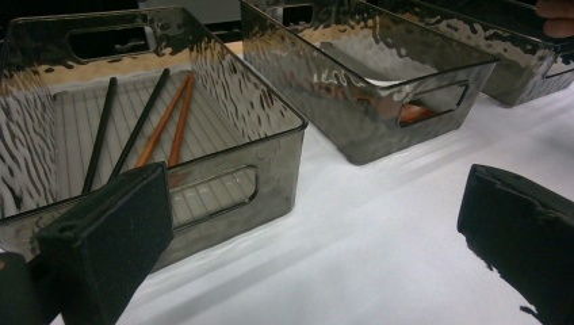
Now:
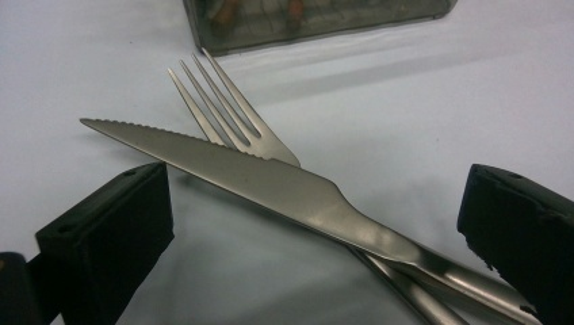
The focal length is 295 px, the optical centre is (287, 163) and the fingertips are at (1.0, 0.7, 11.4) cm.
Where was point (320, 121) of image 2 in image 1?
out of view
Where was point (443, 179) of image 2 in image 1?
out of view
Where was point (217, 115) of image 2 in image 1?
out of view
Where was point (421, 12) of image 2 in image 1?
[268, 215]
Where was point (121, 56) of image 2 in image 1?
out of view
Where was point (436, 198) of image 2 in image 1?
out of view
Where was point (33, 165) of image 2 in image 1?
out of view
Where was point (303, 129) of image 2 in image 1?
out of view
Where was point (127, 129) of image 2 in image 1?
out of view
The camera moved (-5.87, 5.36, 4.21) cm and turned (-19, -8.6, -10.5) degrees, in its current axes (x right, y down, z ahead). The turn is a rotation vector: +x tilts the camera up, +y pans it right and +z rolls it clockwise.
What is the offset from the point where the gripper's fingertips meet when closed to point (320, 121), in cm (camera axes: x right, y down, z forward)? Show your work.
Same point in image 1: out of view, so can't triangulate
Depth ≈ 13.5 cm
Right of the camera = (x - centre x) * depth / focal length = (320 - 287) * 13.5 / 295 = 1.5 cm
Down from the camera = (y - centre y) * depth / focal length = (121 - 163) * 13.5 / 295 = -1.9 cm
Offset = (right, down, depth) - fingertips = (1.5, -1.9, 13.5) - (1.0, 0.7, 11.4) = (0.5, -2.6, 2.1) cm
If I closed now, would that point be between the fingertips? no
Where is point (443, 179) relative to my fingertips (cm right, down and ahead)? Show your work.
Same point in image 1: out of view, so can't triangulate
Depth ≈ 12.5 cm
Right of the camera = (x - centre x) * depth / focal length = (443 - 287) * 12.5 / 295 = 6.6 cm
Down from the camera = (y - centre y) * depth / focal length = (179 - 163) * 12.5 / 295 = 0.7 cm
Offset = (right, down, depth) - fingertips = (6.6, 0.7, 12.5) - (1.0, 0.7, 11.4) = (5.6, 0.0, 1.1) cm
If I closed now, would that point be between the fingertips? no
